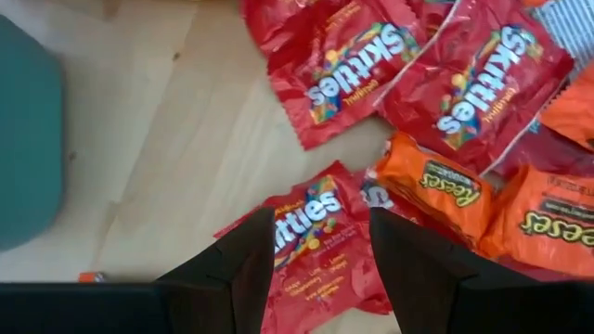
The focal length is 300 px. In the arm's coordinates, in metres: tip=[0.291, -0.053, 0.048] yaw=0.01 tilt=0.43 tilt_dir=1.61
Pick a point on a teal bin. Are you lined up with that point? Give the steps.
Teal bin: pixel (32, 177)
Going straight down, the gripper lands at: (321, 216)
Error right in the image ≈ -0.143 m
Error up in the image ≈ 0.019 m
Image right, in the arm's axes = (cos(yaw), sin(yaw)) = (cos(0.01), sin(0.01)) = (1.000, 0.010)
Image up, in the arm's axes = (-sin(yaw), cos(yaw)) = (-0.010, 1.000)
Move = error right × image right + error up × image up = -0.143 × (1.000, 0.010) + 0.019 × (-0.010, 1.000) = (-0.143, 0.018) m
Target = tip + move = (0.291, -0.053) + (-0.143, 0.018) = (0.148, -0.035) m
Length of the move = √((-0.143)² + 0.018²) = 0.144 m
Lined up (within 0.02 m)? 0.144 ≥ 0.02, so no
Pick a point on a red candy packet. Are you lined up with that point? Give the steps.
Red candy packet: pixel (467, 96)
Going straight down, the gripper lands at: (321, 216)
Error right in the image ≈ 0.071 m
Error up in the image ≈ 0.057 m
Image right, in the arm's axes = (cos(yaw), sin(yaw)) = (cos(0.01), sin(0.01)) = (1.000, 0.010)
Image up, in the arm's axes = (-sin(yaw), cos(yaw)) = (-0.010, 1.000)
Move = error right × image right + error up × image up = 0.071 × (1.000, 0.010) + 0.057 × (-0.010, 1.000) = (0.070, 0.058) m
Target = tip + move = (0.291, -0.053) + (0.070, 0.058) = (0.361, 0.005) m
Length of the move = √(0.070² + 0.058²) = 0.091 m
Lined up (within 0.02 m)? 0.091 ≥ 0.02, so no
